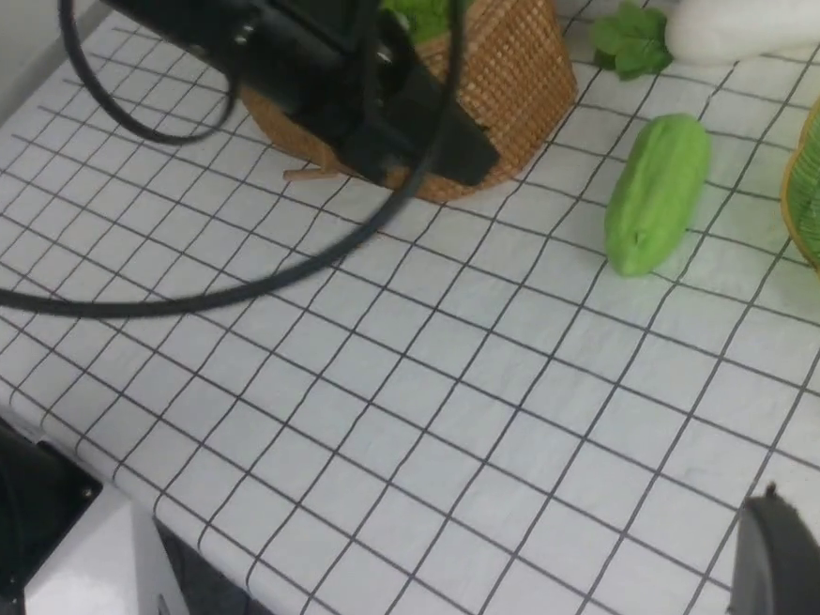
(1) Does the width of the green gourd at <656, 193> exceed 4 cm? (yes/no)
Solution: Yes
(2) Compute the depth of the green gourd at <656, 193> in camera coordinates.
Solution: It's roughly 51.7 cm from the lens.
